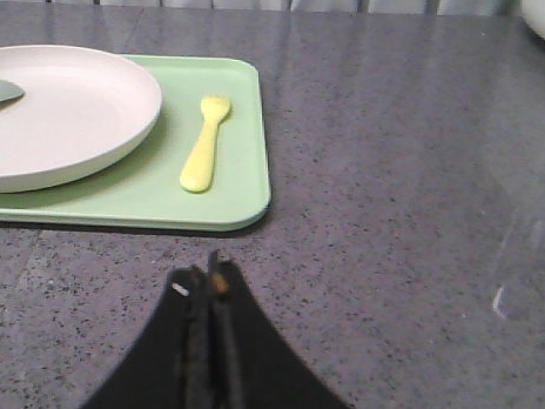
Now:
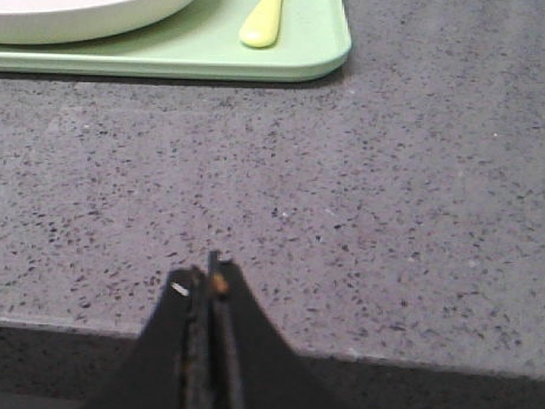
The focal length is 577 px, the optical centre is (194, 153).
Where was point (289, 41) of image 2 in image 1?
[221, 184]
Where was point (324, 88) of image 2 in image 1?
[248, 237]
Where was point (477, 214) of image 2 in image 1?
[355, 371]
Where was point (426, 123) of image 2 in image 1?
[326, 277]
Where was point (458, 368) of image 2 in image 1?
out of view
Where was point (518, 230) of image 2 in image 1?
[384, 387]
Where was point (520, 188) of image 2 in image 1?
[390, 347]
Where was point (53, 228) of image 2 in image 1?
[26, 394]
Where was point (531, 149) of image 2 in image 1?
[402, 304]
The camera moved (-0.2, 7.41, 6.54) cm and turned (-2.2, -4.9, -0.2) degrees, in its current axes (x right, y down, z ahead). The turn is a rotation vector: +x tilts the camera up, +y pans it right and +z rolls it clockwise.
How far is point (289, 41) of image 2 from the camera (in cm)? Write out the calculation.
In image 1: (221, 184)
Lens distortion: small
Without the rotation = (221, 184) rotated by (2.2, 4.9, 0.2) degrees = (271, 162)
Parallax in y = 162 − 41 = 121 px
Pixels from centre = 162 − 153 = 9 px
Depth = (focal length × move down − pixels from centre × move ahead) / parallax = (577 × 7.41 − 9 × 6.54) / 121 = (4275.57 − 58.86) / 121 = 4216.71 / 121 = 34.8 cm
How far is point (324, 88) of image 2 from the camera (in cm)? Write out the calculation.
In image 1: (248, 237)
Lens distortion: small
Without the rotation = (248, 237) rotated by (2.2, 4.9, 0.2) degrees = (298, 216)
Parallax in y = 216 − 88 = 128 px
Pixels from centre = 216 − 153 = 63 px
Depth = (focal length × move down − pixels from centre × move ahead) / parallax = (577 × 7.41 − 63 × 6.54) / 128 = (4275.57 − 412.02) / 128 = 3863.55 / 128 = 30.2 cm
